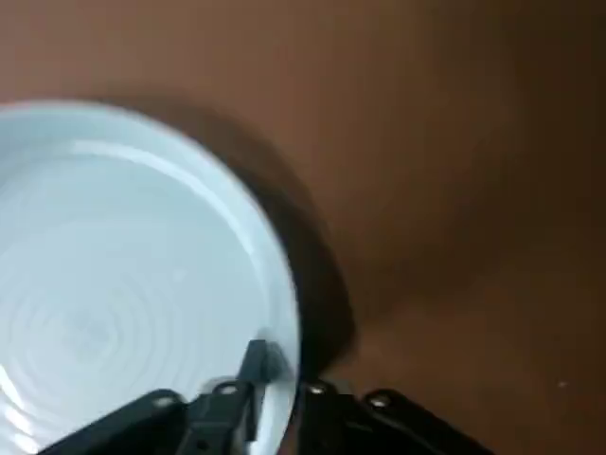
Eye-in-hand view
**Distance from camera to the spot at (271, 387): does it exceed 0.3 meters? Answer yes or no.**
No.

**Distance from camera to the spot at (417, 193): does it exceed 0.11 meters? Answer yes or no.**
Yes.

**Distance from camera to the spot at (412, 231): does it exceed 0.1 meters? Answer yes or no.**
Yes.

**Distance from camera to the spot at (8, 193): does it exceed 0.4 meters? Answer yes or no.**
No.

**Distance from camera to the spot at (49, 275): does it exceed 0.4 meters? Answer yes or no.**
No.

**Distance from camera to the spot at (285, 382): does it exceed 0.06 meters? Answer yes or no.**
Yes.

